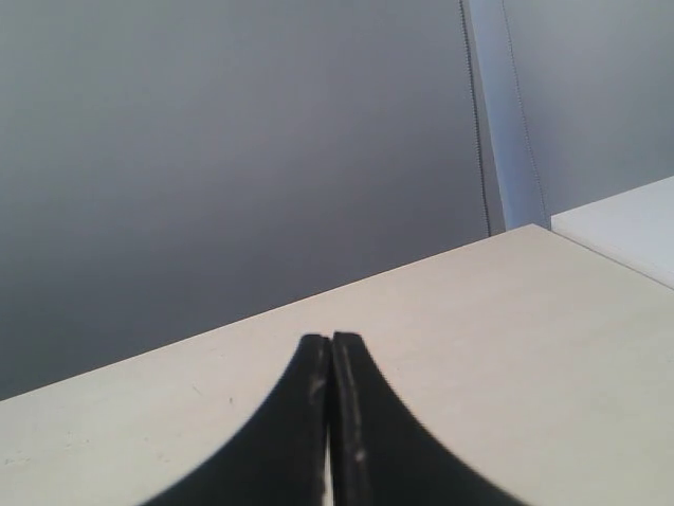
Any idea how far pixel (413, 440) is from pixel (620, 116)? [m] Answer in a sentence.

It's about 0.936m.

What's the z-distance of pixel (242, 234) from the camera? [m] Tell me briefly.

Roughly 0.902m.

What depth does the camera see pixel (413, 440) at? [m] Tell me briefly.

Estimated at 0.076m.

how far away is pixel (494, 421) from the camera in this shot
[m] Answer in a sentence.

That's 0.419m.

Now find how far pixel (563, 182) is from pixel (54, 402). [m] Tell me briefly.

About 0.856m apart.

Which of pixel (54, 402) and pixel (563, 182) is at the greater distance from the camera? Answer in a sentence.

I'd go with pixel (563, 182).

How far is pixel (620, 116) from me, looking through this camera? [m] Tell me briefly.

Maybe 0.856m.

